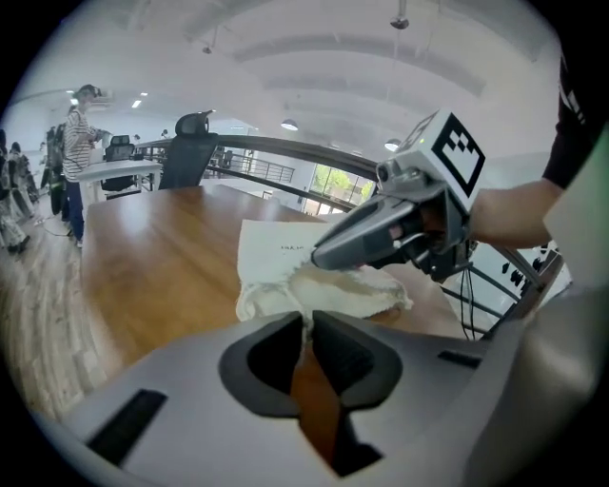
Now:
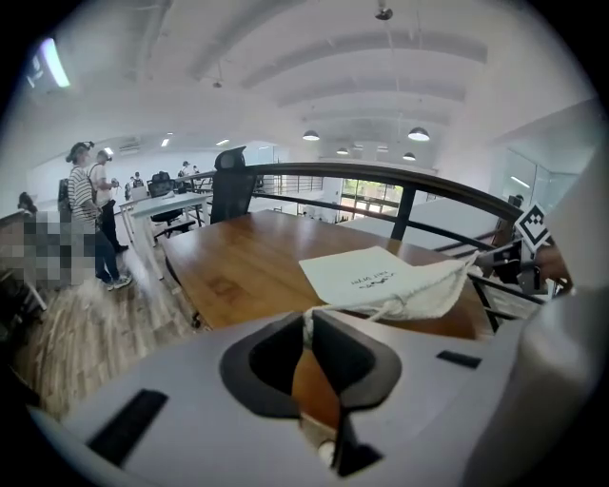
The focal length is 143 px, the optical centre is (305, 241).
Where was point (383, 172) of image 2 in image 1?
[358, 162]
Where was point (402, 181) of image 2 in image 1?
[373, 174]
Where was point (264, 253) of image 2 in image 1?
[194, 227]
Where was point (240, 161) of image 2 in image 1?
[202, 127]
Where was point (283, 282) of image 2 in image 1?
[202, 267]
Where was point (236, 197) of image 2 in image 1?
[190, 165]
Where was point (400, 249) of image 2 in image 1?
hidden
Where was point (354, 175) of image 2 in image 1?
[327, 161]
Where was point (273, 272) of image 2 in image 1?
[195, 252]
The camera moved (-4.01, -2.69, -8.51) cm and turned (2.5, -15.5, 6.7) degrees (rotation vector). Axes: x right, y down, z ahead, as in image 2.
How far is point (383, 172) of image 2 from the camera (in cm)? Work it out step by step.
Match in image 1: (358, 162)
Lens distortion: too large to triangulate
Estimated depth ≈ 56.8 cm
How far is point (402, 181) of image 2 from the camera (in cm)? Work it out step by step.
Match in image 1: (373, 174)
Lens distortion: too large to triangulate
Estimated depth ≈ 54.5 cm
